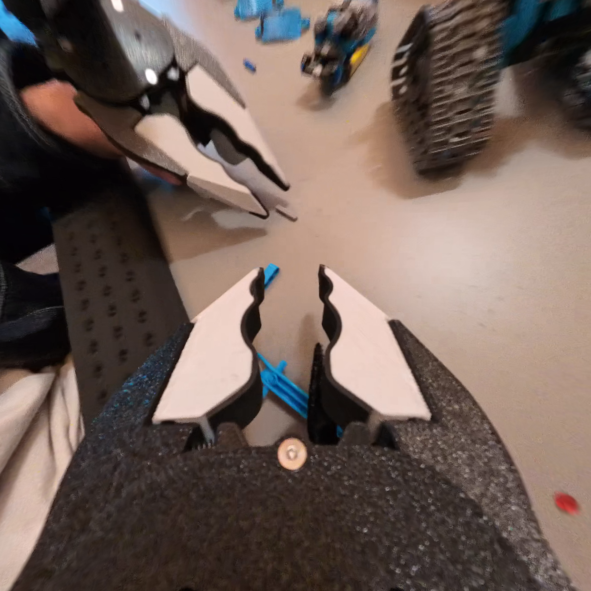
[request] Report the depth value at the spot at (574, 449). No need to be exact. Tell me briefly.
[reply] The depth at the spot at (574, 449) is 13 cm.
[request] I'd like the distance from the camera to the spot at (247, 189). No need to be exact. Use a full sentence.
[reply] Relative to the camera, the spot at (247, 189) sits at a depth of 19 cm.
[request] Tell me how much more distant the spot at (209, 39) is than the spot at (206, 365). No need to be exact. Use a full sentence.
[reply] The difference in camera distance, the spot at (209, 39) minus the spot at (206, 365), is 27 cm.
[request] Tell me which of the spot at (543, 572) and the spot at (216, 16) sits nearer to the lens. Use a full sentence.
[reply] Of the spot at (543, 572) and the spot at (216, 16), nearest the camera position is the spot at (543, 572).
